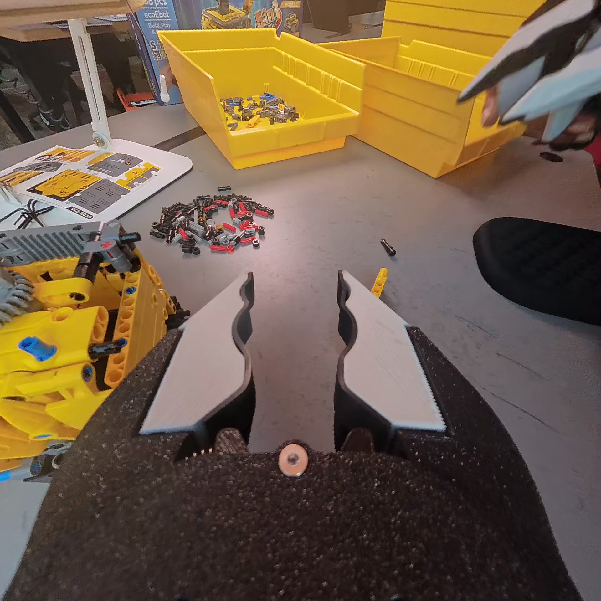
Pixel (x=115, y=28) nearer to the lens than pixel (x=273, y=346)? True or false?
false
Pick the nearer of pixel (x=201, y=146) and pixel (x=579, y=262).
pixel (x=579, y=262)
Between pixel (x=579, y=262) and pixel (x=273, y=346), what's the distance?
302 millimetres
